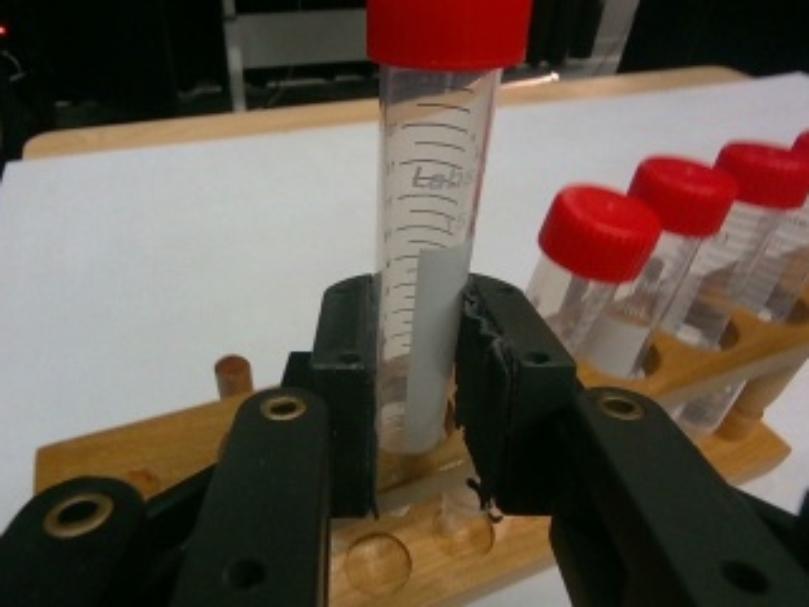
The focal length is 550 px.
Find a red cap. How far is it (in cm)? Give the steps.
Location: (600, 233)
Endpoints: (549, 211), (648, 256)
Span in pixels = √((648 − 549)² + (256 − 211)²) = 109 px
Real span ≈ 1.9 cm
Distance = focal length × real span / span in pixels = 550 × 1.9 / 109 = 9.6 cm
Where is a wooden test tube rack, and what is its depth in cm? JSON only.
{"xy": [405, 562], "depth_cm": 16.6}
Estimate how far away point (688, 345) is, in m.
0.14
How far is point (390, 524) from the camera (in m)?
0.17
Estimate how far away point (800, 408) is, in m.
0.24
